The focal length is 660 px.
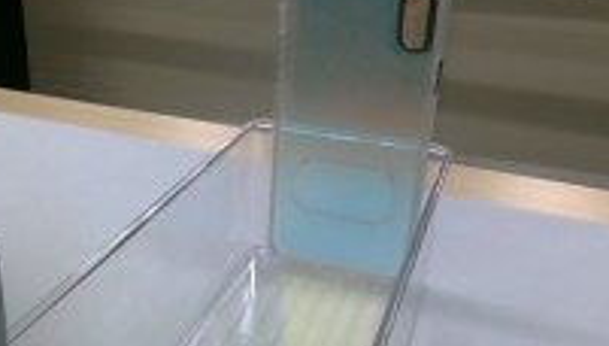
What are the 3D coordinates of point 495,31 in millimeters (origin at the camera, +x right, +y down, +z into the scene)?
(407, -300, 1475)

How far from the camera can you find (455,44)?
1.508 meters

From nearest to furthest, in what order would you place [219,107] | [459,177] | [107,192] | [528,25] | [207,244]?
1. [207,244]
2. [107,192]
3. [459,177]
4. [528,25]
5. [219,107]

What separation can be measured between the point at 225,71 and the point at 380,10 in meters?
1.400

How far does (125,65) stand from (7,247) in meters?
1.451

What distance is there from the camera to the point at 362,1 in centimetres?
28.9

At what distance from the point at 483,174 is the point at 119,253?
35.5cm

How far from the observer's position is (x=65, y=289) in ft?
0.633

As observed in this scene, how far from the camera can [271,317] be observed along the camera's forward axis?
0.303 meters

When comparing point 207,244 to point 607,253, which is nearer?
point 207,244

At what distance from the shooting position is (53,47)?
5.782 feet

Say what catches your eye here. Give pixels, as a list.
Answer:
- clear phone case [368,89]

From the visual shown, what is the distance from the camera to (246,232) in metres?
0.341

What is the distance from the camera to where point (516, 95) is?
1521mm

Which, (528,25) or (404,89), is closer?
(404,89)

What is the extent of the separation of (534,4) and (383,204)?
1248mm

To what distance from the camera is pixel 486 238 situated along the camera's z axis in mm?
379

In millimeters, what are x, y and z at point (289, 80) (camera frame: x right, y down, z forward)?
(-8, -43, 312)
